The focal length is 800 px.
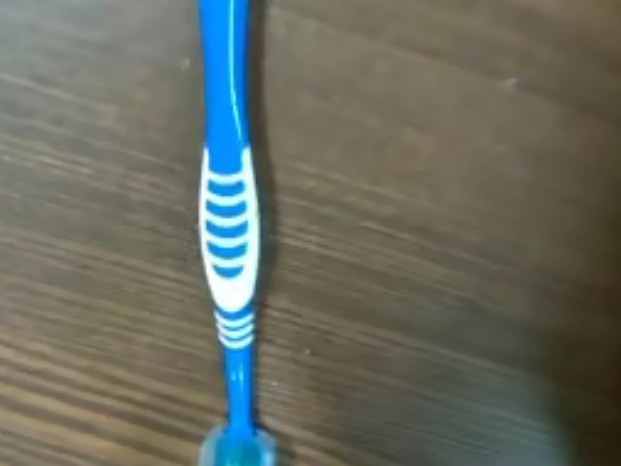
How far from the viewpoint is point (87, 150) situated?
0.185 m

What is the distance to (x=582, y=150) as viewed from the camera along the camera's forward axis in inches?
7.11

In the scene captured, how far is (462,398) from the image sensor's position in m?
0.205

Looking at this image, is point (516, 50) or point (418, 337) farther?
point (418, 337)

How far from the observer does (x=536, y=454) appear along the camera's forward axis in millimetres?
210

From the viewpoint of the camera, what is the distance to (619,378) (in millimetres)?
201

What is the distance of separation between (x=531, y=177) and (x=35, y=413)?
0.140 metres

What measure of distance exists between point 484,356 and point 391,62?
7.8 centimetres

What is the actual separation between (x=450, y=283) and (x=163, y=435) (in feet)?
0.284

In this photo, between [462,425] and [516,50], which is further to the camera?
[462,425]

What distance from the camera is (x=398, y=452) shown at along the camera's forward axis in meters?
0.211

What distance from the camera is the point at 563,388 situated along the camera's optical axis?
7.97 inches

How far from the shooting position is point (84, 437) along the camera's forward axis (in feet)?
0.699

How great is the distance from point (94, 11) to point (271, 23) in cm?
3.8

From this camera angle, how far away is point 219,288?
0.182 m

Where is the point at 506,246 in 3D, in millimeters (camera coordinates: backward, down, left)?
(-189, 3, -47)

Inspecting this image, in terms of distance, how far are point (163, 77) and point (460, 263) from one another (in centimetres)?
8.1

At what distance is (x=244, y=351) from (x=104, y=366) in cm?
3.8

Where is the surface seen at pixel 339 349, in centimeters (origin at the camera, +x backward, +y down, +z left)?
(-20.1, 3.0, -0.8)

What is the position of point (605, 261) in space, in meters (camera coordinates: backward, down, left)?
(-0.190, 0.007, -0.071)

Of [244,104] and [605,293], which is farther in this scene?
[605,293]
